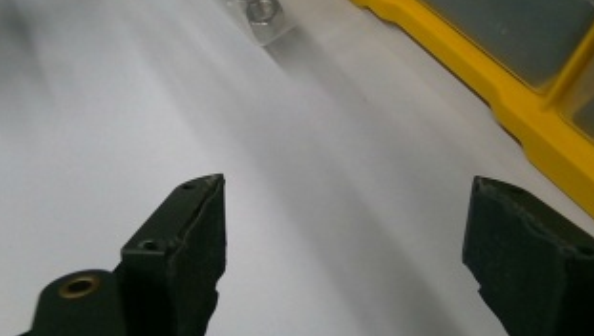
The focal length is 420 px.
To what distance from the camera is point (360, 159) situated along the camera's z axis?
8.89 inches

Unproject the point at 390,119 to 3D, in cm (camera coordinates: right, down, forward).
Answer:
(5.3, -2.7, 23.3)

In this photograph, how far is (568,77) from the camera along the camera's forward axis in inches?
7.14

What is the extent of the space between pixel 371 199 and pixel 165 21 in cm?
19.7

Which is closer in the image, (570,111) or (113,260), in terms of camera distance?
(570,111)

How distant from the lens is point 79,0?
12.72 inches

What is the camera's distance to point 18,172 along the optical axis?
0.860ft

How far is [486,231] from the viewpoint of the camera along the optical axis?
0.306 ft

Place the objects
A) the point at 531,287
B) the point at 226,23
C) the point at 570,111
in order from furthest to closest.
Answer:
the point at 226,23 → the point at 570,111 → the point at 531,287

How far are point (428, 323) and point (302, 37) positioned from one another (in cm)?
18.5

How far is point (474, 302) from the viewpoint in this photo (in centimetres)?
18.7

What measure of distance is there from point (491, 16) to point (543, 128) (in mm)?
60

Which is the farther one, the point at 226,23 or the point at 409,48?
the point at 226,23

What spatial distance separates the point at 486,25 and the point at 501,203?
0.153 meters

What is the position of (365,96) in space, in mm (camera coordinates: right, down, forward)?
(40, -42, 242)

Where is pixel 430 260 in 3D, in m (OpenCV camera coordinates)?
(0.064, 0.045, 0.197)

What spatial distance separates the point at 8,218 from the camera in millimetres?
249

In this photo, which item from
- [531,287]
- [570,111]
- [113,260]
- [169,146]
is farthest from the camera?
[169,146]

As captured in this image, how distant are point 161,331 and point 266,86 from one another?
20.1cm

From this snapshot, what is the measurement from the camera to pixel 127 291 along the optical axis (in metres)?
0.071

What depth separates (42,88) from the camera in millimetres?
290

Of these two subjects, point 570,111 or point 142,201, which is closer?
point 570,111

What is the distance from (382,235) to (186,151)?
0.406ft
